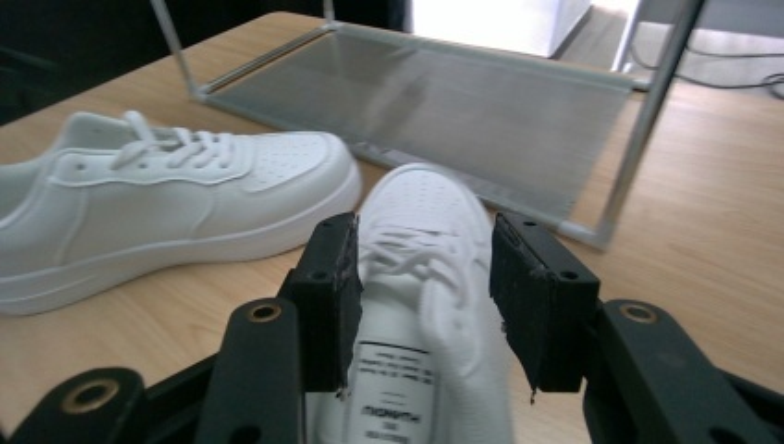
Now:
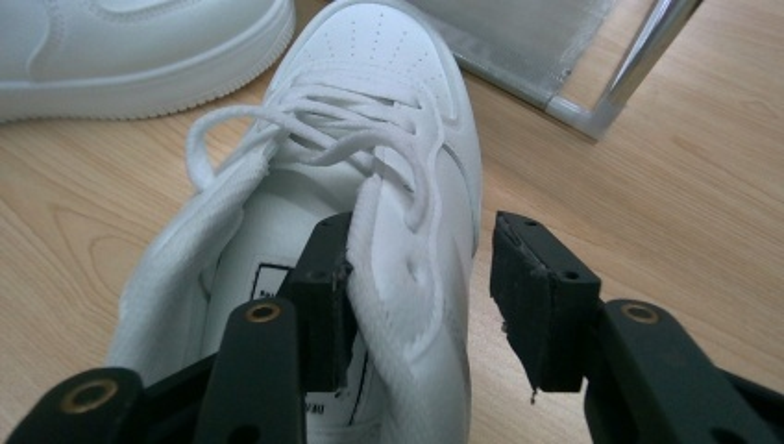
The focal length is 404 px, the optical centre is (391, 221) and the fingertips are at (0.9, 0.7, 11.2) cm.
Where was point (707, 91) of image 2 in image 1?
[691, 206]
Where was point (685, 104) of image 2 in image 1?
[674, 218]
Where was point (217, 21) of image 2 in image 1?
[313, 191]
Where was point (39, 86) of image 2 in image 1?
[194, 241]
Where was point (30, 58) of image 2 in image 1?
[194, 225]
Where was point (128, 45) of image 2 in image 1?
[255, 211]
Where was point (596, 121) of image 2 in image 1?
[600, 236]
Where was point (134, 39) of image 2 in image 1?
[259, 207]
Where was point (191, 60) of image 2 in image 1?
[293, 217]
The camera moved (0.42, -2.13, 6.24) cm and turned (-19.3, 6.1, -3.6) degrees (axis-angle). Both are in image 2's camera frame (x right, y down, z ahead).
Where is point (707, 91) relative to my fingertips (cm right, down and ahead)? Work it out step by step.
Match in image 1: (691, 206)
Lens distortion: small
Corrected for the turn = (691, 206) rotated by (19.3, -6.1, 3.6) degrees = (649, 87)
Shift in x = 649 - 707 = -58 px
Pixels from centre = 649 - 391 = 258 px
Depth = (focal length * move right - pixels from centre * move ahead) / shift = (404 * 0.42 - 258 * 6.24) / (-58) = (169.68 - 1609.92) / (-58) = -1440.24 / (-58) = 24.8 cm
Right of the camera ~ 19.7 cm
Down from the camera ~ -8.1 cm
Offset = (right, down, depth) - fingertips = (19.7, -8.1, 24.8) - (0.9, 0.7, 11.2) = (18.8, -8.8, 13.6) cm
Between the fingers? no
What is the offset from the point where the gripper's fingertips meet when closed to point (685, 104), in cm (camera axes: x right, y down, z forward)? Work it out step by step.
Match in image 1: (674, 218)
Lens distortion: small
Corrected for the turn = (674, 218) rotated by (19.3, -6.1, 3.6) degrees = (630, 98)
Shift in x = 630 - 685 = -55 px
Pixels from centre = 630 - 391 = 239 px
Depth = (focal length * move right - pixels from centre * move ahead) / shift = (404 * 0.42 - 239 * 6.24) / (-55) = (169.68 - 1491.36) / (-55) = -1321.68 / (-55) = 24.0 cm
Right of the camera ~ 17.7 cm
Down from the camera ~ -7.0 cm
Offset = (right, down, depth) - fingertips = (17.7, -7.0, 24.0) - (0.9, 0.7, 11.2) = (16.8, -7.7, 12.8) cm
Between the fingers? no
